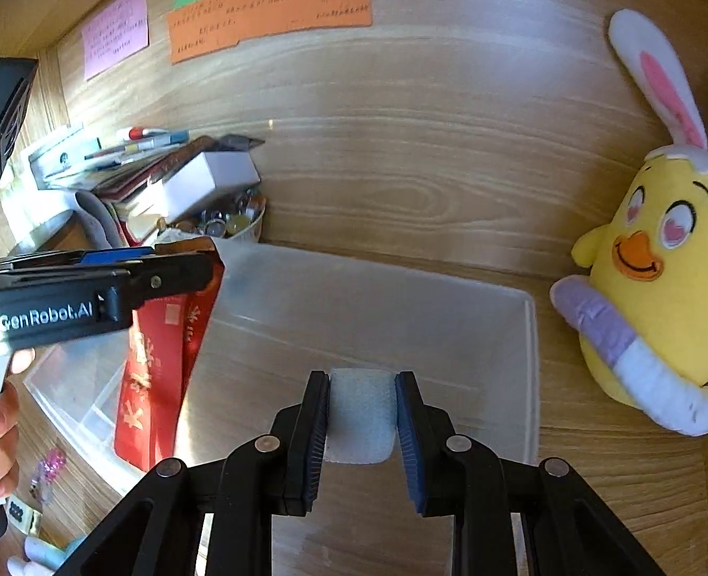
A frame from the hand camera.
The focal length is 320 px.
How far is the spot at pixel column 433, row 554 to the spot at pixel column 95, row 450 in inches? Use a full sentence.
From the spot at pixel column 433, row 554 to the spot at pixel column 95, row 450 it is 8.8 inches.
I'd like the distance from the camera to the spot at pixel column 192, row 62. (Unit: inches) Use a full sentence.
The photo places the spot at pixel column 192, row 62 at a depth of 9.2 inches.
Find the depth of the spot at pixel column 95, row 450. (Unit: inches) Use a full sentence.
From where the picture was taken, the spot at pixel column 95, row 450 is about 5.9 inches away.
Camera-to-spot at pixel column 240, row 318 range in inches? Use a full sentence.
The camera is separated from the spot at pixel column 240, row 318 by 9.6 inches.
Let me know the depth of the spot at pixel column 193, row 306. (Unit: inches) Use a full sentence.
The scene depth at the spot at pixel column 193, row 306 is 6.1 inches.
Let me know whether the spot at pixel column 379, row 510 is farther from the camera than 3.2 inches. Write 1 for yes and 0 for no.
1
